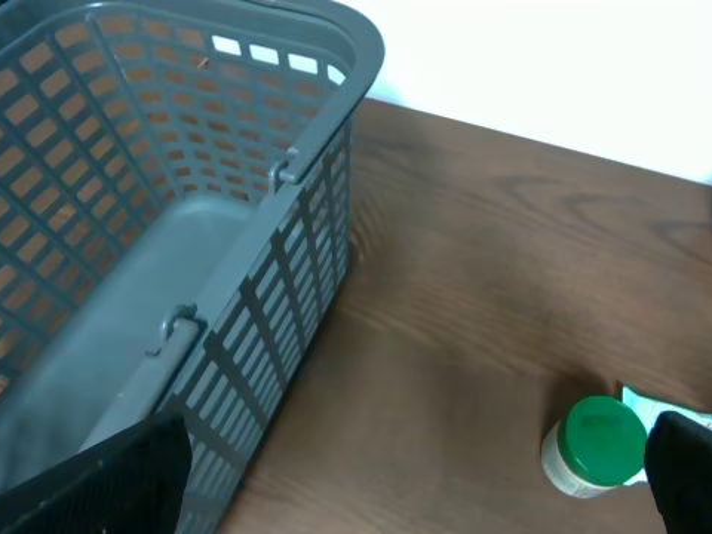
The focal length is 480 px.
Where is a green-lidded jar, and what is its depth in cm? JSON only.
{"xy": [594, 444], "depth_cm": 37.4}
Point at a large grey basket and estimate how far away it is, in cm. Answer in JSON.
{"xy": [146, 143], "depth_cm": 48.3}
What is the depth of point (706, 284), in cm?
55.5
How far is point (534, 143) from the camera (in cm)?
67.8
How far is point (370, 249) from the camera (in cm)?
57.2
